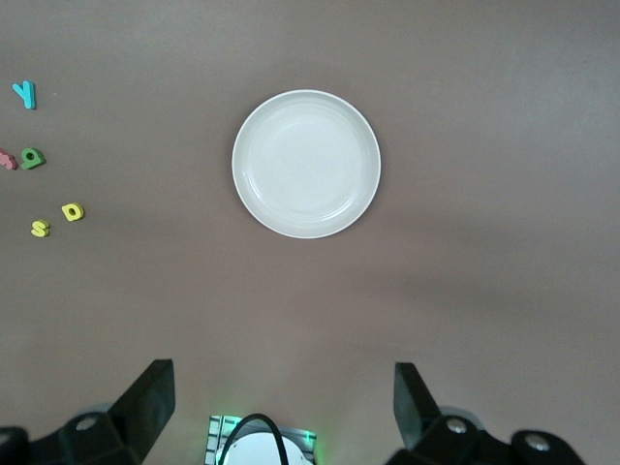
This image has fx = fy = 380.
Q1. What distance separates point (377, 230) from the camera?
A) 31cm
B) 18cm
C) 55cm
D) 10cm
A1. C)

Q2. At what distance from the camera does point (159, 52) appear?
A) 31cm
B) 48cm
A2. B)

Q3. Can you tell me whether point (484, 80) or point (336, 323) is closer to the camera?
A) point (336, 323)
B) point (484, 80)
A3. B)

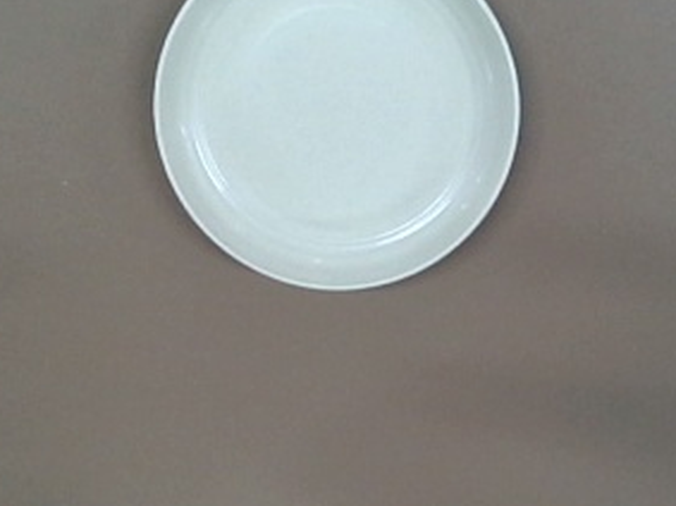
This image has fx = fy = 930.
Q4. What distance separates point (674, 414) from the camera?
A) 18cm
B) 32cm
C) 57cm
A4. C)

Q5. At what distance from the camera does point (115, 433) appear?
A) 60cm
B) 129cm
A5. A)

